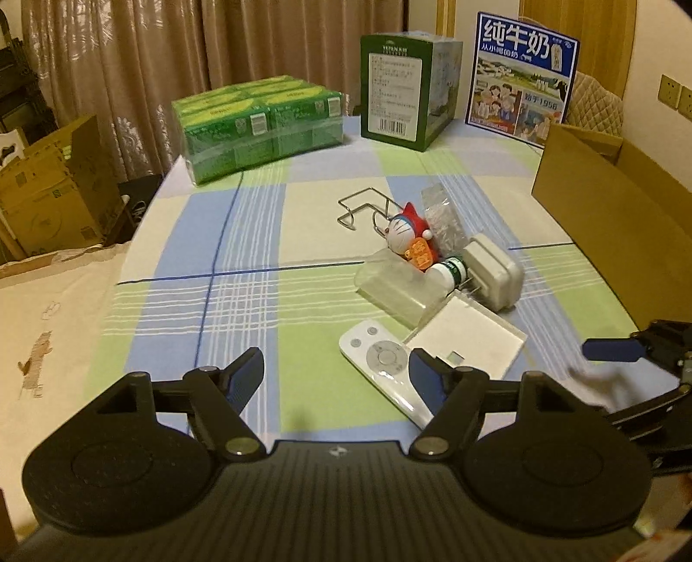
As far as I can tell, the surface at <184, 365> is 10 in from the camera.
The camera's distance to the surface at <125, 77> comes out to 41 in.
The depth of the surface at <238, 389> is 4 in.
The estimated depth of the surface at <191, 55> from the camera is 42 in.
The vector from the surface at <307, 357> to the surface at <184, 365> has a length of 4 in.
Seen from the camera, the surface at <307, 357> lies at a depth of 10 in.
